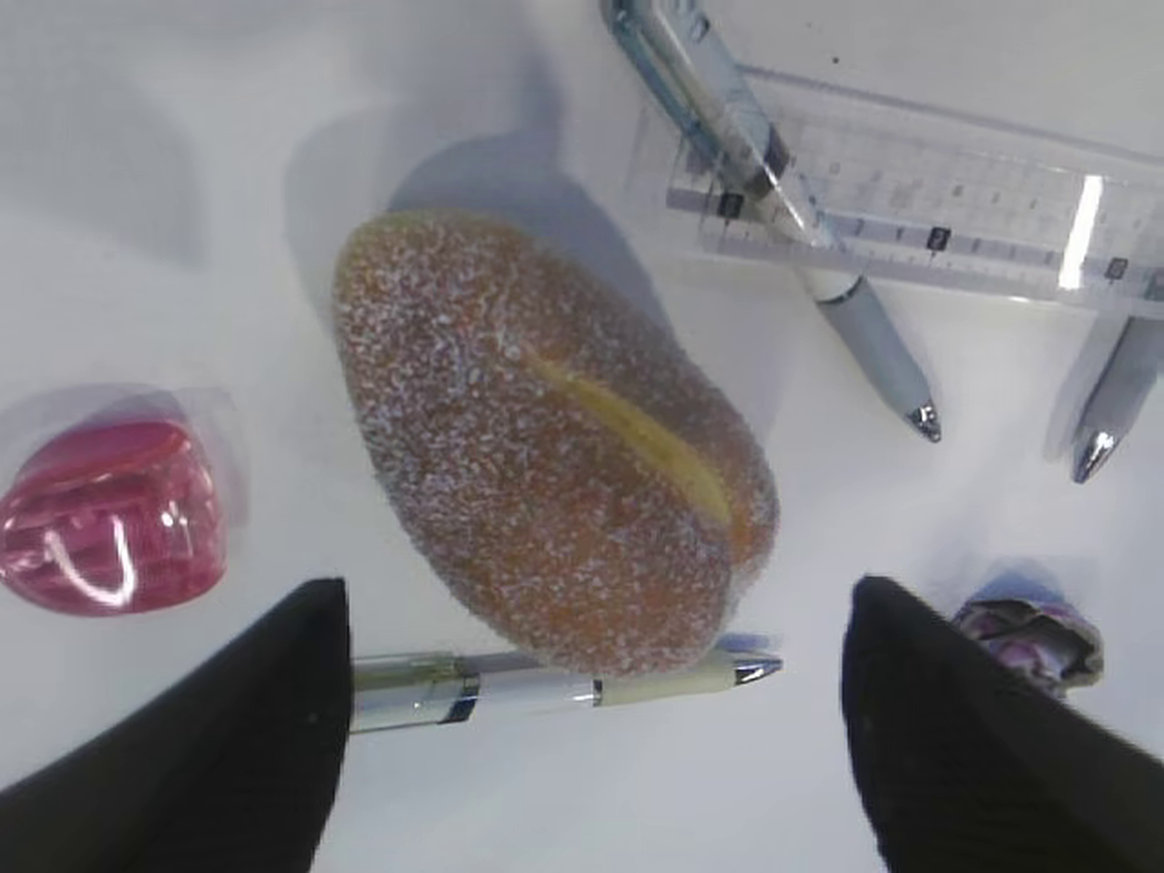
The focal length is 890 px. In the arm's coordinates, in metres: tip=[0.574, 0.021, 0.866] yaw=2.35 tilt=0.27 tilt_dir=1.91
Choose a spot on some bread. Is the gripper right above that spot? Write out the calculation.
Bread: pixel (568, 471)
Going straight down, the gripper lands at: (558, 531)
Error right in the image ≈ 0.002 m
Error up in the image ≈ 0.009 m
Image right, in the arm's axes = (cos(yaw), sin(yaw)) = (cos(2.35), sin(2.35)) = (-0.703, 0.711)
Image up, in the arm's axes = (-sin(yaw), cos(yaw)) = (-0.711, -0.703)
Move = error right × image right + error up × image up = 0.002 × (-0.703, 0.711) + 0.009 × (-0.711, -0.703) = (-0.008, -0.005) m
Target = tip + move = (0.574, 0.021) + (-0.008, -0.005) = (0.566, 0.016) m
Length of the move = √((-0.008)² + (-0.005)²) = 0.009 m
Lined up (within 0.02 m)? 0.009 < 0.02, so yes
